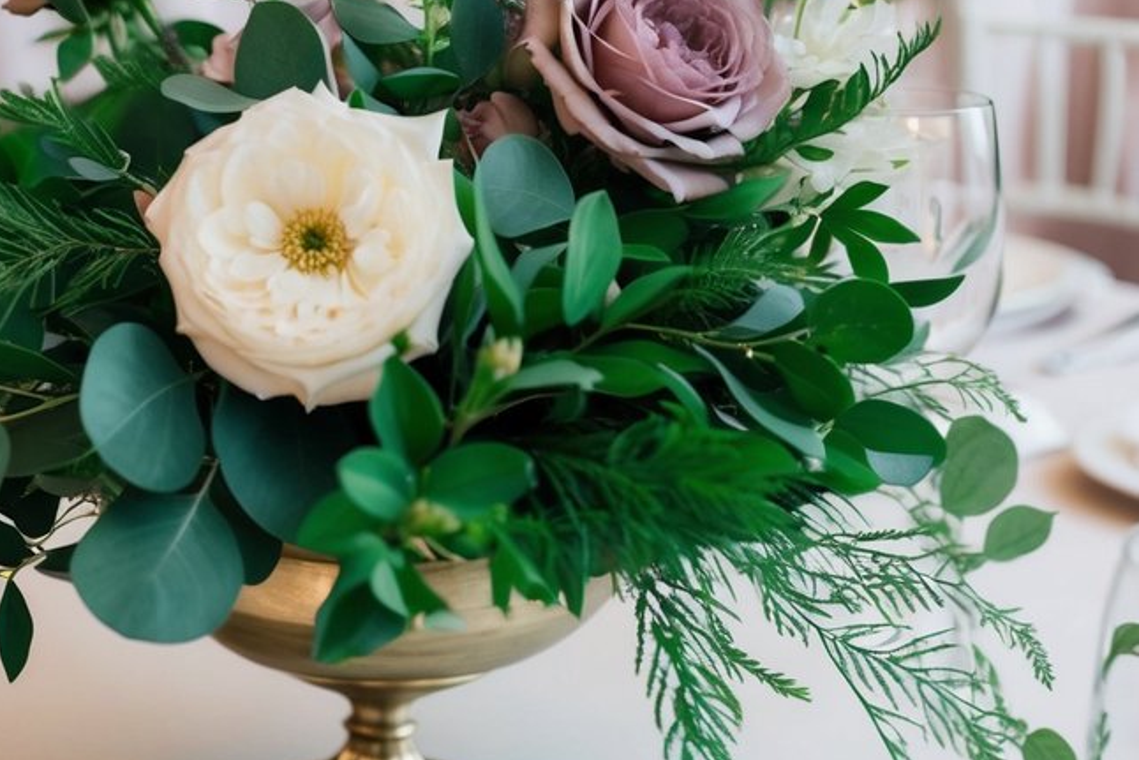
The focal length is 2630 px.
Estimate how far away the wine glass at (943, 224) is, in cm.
129.9
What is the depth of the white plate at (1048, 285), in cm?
191.9
